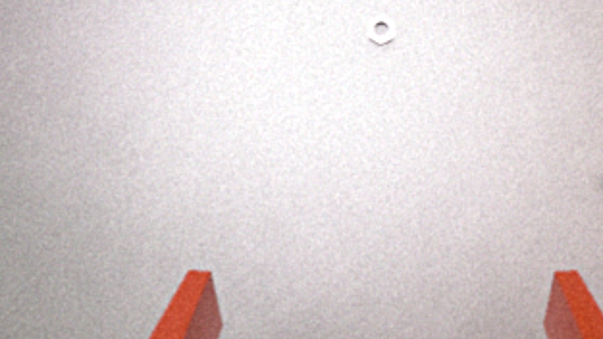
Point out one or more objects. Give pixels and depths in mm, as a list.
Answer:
- nut (380, 22): 261 mm

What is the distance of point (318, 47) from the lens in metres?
0.269

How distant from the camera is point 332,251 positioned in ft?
0.868

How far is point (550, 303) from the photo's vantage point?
123 mm

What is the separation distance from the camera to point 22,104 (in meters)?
0.291

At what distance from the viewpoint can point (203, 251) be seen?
273 millimetres

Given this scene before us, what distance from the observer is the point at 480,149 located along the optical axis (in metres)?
0.257

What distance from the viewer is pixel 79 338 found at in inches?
11.09

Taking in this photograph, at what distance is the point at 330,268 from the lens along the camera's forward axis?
0.265 m
